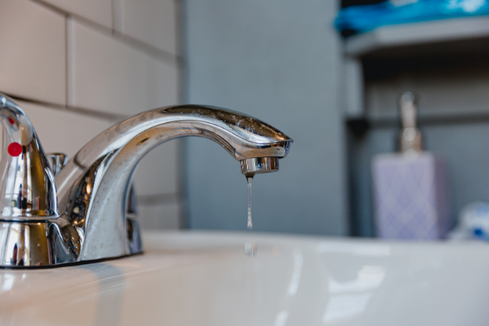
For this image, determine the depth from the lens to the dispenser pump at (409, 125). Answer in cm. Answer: 65.9
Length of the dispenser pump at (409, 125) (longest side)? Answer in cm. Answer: 6.1
